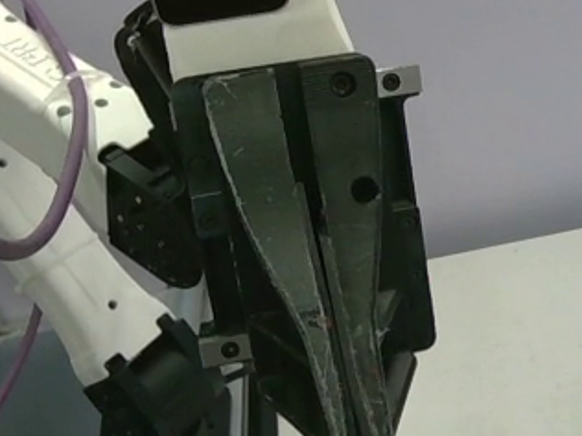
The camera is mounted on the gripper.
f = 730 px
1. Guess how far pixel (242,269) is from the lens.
~22.5 centimetres
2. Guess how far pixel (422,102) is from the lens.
~74.3 centimetres
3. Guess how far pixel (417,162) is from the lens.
~77.9 centimetres
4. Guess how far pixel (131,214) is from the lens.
~35.7 centimetres
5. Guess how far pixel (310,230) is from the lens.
~19.4 centimetres
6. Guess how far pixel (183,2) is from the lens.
~21.7 centimetres
